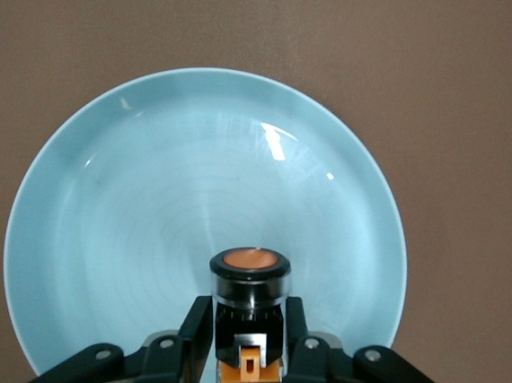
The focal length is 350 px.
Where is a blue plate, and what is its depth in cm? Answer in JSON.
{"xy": [186, 166], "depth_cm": 17.2}
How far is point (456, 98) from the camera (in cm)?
17.7
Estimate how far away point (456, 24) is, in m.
0.175
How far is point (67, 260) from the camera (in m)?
0.171
